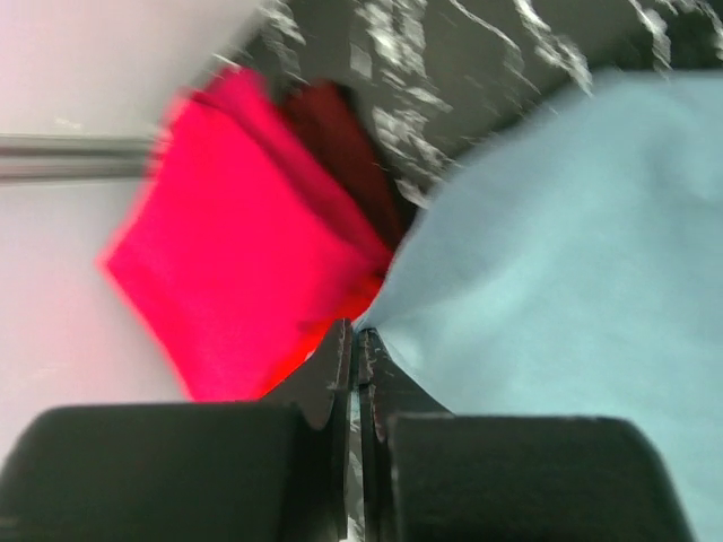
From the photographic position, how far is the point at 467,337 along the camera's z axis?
329 millimetres

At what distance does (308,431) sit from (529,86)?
29.3 centimetres

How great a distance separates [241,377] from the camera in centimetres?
33.3

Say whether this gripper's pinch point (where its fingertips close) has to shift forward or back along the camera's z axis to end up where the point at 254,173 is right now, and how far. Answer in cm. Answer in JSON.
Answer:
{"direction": "forward", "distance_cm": 14.1}

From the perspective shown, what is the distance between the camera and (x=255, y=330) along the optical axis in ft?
1.025

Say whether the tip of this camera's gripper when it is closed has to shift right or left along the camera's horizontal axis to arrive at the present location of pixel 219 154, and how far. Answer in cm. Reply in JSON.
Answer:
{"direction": "left", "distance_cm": 9.7}

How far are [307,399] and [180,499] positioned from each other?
0.173 ft

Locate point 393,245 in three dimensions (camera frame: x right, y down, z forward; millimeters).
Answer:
(23, -22, 327)

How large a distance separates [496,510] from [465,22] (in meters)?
0.321

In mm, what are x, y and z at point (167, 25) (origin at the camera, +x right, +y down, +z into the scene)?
(-145, -186, 324)

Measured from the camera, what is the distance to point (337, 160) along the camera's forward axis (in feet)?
1.097

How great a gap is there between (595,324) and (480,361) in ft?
0.276

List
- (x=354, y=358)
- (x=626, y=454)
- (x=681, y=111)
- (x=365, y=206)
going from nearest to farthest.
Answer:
(x=626, y=454) < (x=354, y=358) < (x=681, y=111) < (x=365, y=206)

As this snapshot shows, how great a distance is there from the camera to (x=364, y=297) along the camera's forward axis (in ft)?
0.965

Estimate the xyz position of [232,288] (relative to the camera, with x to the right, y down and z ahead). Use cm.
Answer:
(-9.4, 1.0, 31.7)

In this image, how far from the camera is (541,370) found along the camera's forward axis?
1.027 ft

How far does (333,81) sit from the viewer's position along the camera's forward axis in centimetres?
34.4

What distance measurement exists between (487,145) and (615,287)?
0.124 metres

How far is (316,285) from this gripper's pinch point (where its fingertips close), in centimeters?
13.1

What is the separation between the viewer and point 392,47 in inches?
12.42

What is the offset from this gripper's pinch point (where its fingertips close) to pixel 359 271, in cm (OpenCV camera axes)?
(0.0, -2.1, 12.0)

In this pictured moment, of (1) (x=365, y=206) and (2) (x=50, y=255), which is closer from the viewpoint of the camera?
(1) (x=365, y=206)

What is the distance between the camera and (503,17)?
0.903ft

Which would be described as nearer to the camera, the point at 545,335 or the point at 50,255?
the point at 545,335

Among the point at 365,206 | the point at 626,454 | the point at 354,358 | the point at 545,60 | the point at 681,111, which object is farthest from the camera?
the point at 365,206

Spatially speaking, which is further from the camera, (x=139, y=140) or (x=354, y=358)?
(x=139, y=140)

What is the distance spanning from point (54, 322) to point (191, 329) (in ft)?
0.354
